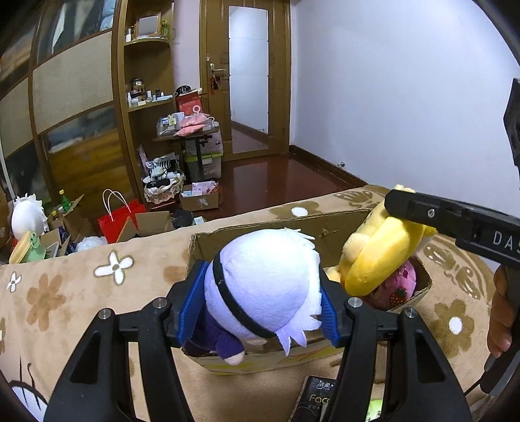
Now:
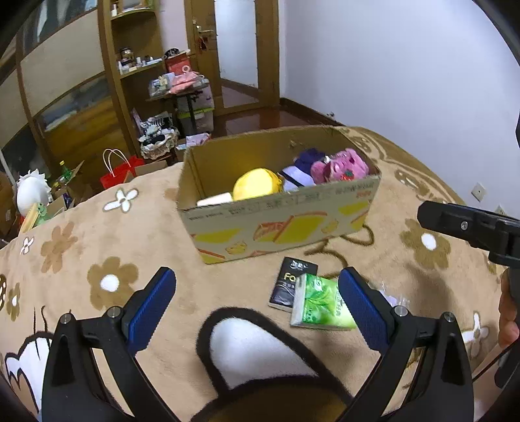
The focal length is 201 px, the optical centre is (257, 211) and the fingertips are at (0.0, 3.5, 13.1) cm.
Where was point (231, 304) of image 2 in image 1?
[245, 419]
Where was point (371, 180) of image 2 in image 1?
[421, 296]
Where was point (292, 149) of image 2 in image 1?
[323, 238]
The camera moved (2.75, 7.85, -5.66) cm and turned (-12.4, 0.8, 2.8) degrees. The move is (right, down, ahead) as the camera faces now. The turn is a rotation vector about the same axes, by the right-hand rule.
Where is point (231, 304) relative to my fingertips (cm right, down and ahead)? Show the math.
Match in image 1: (245, 419)
Lens distortion: too large to triangulate
Depth ≈ 22.5 cm
Right of the camera ≈ -3.2 cm
Down from the camera ≈ 11.4 cm
From the fingertips = (right, down, depth) - fingertips = (-3.2, 11.4, 22.5) - (0.0, 3.5, 13.1) = (-3.2, 7.9, 9.4) cm
Is that point where the fingertips would close? no
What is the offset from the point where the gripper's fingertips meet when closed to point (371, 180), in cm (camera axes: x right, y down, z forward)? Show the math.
Match in image 1: (421, 296)
Lens distortion: too large to triangulate
Depth ≈ 20.5 cm
Right of the camera ≈ 13.3 cm
Down from the camera ≈ -3.6 cm
From the fingertips = (right, down, depth) - fingertips = (13.3, -3.6, 20.5) - (0.0, 3.5, 13.1) = (13.3, -7.1, 7.4) cm
Is that point where the fingertips would close? no
